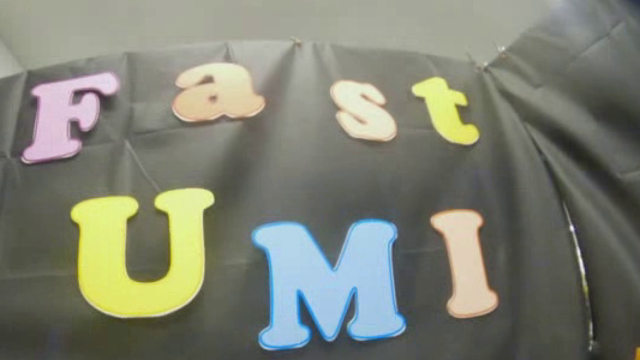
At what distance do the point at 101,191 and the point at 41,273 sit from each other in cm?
28.6

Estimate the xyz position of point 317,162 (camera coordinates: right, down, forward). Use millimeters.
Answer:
(-5, -53, 1048)

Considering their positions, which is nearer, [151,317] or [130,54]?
[151,317]

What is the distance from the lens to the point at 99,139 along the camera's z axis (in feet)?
3.115

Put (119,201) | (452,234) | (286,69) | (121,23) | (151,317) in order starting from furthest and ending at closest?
(121,23), (286,69), (452,234), (119,201), (151,317)

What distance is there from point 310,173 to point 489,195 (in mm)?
594

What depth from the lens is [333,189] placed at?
1.017 meters

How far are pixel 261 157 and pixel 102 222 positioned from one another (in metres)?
0.451

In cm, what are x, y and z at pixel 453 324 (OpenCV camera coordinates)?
(37.8, 38.0, 91.1)

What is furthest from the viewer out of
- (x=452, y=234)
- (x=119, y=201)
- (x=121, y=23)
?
(x=121, y=23)

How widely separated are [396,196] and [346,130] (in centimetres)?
25.5

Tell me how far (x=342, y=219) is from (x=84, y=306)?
2.215ft

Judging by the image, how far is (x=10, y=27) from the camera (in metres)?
1.583

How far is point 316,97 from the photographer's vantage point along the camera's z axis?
3.821ft

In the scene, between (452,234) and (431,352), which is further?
(452,234)

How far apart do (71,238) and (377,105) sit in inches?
39.60

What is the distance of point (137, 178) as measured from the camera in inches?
35.61

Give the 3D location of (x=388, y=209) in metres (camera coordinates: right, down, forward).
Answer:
(0.185, 0.079, 1.029)

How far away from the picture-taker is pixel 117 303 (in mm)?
705

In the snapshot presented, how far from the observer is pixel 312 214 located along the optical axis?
964 mm

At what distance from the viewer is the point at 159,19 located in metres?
1.832

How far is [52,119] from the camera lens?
3.140 ft
